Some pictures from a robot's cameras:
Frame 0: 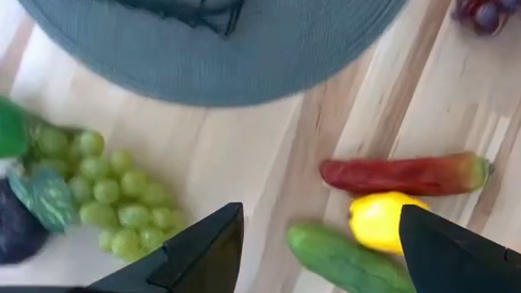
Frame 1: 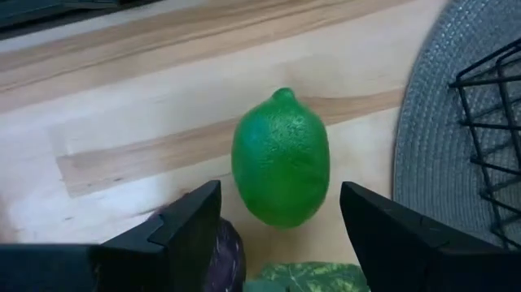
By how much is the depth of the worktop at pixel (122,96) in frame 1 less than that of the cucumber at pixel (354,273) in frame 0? 11.1 cm
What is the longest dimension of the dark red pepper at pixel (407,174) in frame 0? 12.9 cm
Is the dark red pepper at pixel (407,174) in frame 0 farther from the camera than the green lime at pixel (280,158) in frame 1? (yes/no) Yes
